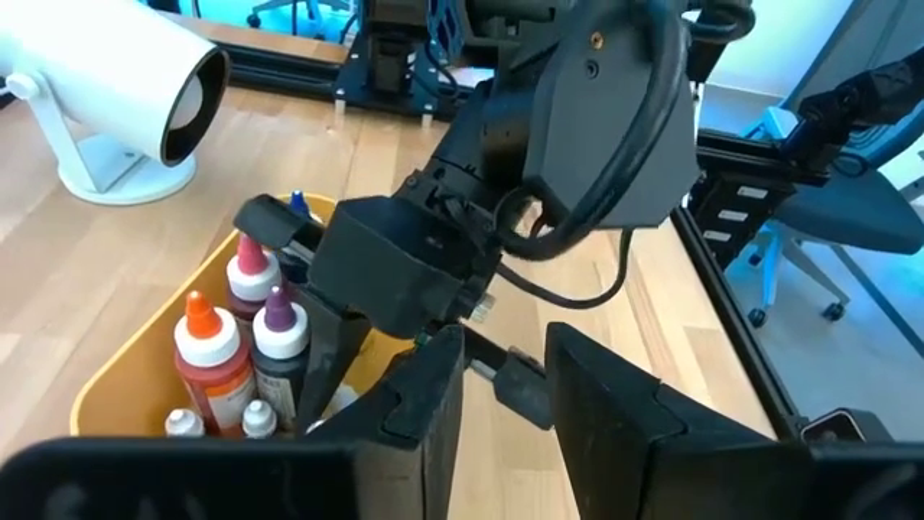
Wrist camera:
Distance from the fingertips to the bottle at (212, 351): 17.7 cm.
